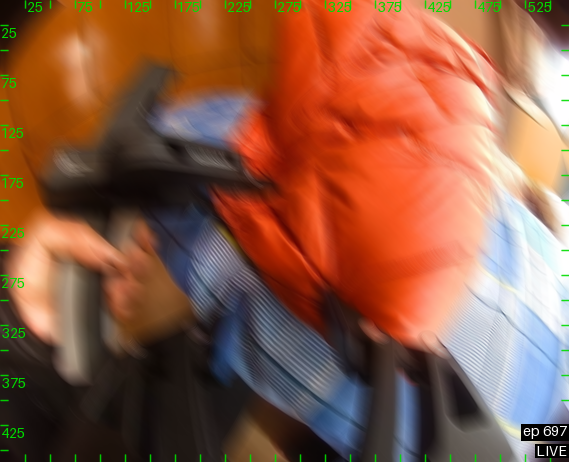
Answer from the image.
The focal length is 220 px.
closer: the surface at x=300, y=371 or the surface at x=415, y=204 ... the surface at x=415, y=204
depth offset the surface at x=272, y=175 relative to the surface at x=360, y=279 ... 8 centimetres
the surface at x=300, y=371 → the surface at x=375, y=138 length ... 15 centimetres
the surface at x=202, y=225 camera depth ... 19 centimetres
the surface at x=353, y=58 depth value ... 12 centimetres
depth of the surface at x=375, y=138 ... 11 centimetres
